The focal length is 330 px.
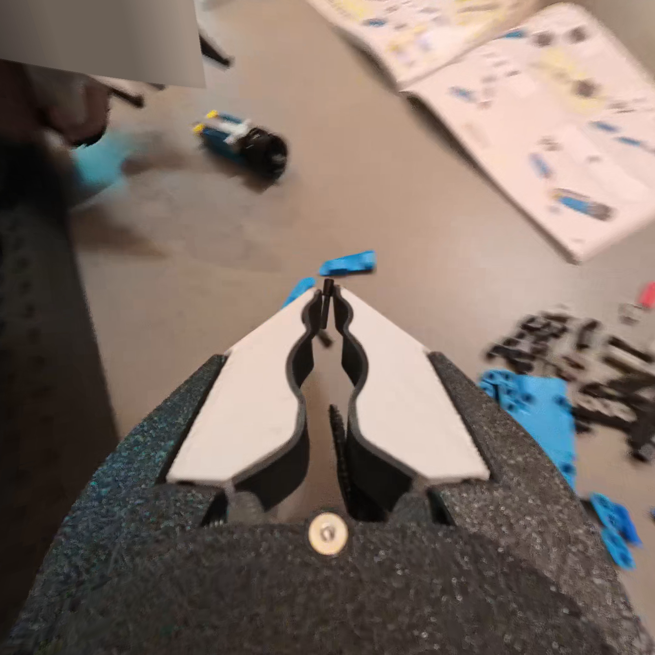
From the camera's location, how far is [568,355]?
17.7cm

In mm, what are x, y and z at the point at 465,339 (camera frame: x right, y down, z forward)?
(83, 7, 195)

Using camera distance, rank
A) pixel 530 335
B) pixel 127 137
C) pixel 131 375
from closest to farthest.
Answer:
pixel 530 335, pixel 131 375, pixel 127 137

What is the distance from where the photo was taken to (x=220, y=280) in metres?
0.239

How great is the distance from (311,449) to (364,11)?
36.7 centimetres

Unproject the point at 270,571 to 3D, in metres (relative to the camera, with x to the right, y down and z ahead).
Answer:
(-0.008, 0.035, 0.048)

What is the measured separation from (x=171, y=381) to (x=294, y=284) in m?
0.105

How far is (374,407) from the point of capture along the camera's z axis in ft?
0.257

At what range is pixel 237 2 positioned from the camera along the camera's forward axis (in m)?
0.334

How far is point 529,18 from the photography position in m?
0.257

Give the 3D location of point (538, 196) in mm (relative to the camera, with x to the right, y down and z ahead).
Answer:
(138, -85, 211)

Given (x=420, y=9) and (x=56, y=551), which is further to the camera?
(x=420, y=9)

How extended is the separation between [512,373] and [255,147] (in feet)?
0.732

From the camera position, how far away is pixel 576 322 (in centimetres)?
18.6

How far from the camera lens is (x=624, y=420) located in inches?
6.48

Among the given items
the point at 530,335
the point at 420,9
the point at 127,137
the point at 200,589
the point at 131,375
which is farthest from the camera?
the point at 127,137

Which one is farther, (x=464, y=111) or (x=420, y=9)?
(x=420, y=9)

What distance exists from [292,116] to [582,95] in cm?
21.3

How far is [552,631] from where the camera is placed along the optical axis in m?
0.042

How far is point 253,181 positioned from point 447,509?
264 mm

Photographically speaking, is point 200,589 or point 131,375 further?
point 131,375

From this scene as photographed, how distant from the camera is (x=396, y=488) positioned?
0.068 m

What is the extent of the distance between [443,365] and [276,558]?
0.062 meters
